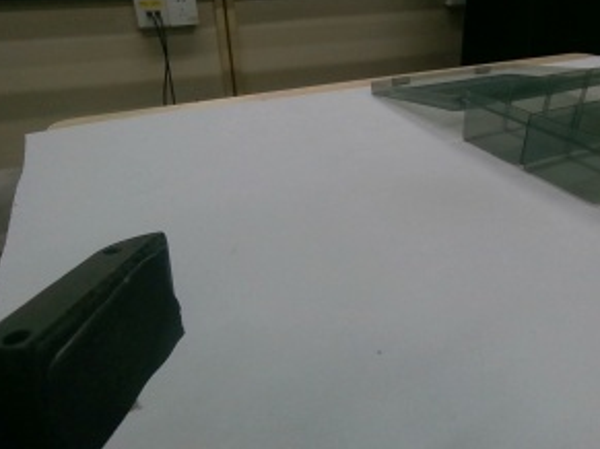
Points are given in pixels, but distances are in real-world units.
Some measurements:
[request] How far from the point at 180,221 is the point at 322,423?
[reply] 0.15 m
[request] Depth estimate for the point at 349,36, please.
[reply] 1.58 m
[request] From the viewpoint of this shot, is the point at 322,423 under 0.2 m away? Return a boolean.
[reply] true
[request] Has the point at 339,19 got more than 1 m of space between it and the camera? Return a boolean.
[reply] true
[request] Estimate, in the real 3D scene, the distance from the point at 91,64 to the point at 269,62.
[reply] 0.53 m
